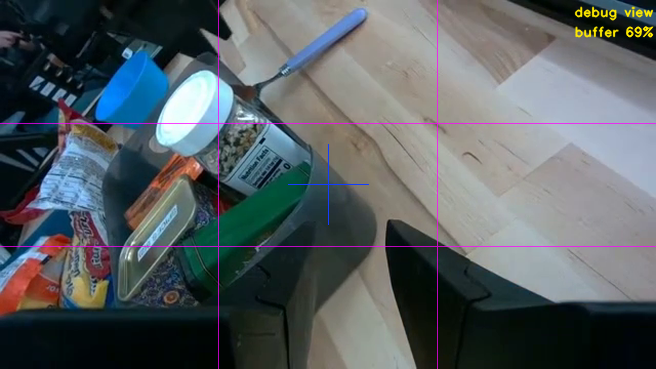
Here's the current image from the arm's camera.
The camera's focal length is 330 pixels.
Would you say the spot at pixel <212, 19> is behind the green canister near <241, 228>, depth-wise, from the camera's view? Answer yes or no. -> yes
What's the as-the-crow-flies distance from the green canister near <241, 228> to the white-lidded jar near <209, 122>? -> approximately 2.1 inches
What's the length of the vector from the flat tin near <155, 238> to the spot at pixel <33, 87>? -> approximately 75.4 inches
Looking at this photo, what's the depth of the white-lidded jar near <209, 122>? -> approximately 6.3 inches
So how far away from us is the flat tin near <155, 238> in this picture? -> approximately 7.2 inches
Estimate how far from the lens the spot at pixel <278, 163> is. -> approximately 7.5 inches
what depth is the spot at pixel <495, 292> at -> approximately 2.4 inches
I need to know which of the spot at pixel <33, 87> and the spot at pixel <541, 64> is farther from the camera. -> the spot at pixel <33, 87>
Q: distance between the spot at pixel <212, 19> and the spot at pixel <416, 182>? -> approximately 10.5 inches
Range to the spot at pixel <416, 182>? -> approximately 8.0 inches
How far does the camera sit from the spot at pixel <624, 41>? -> approximately 6.5 inches
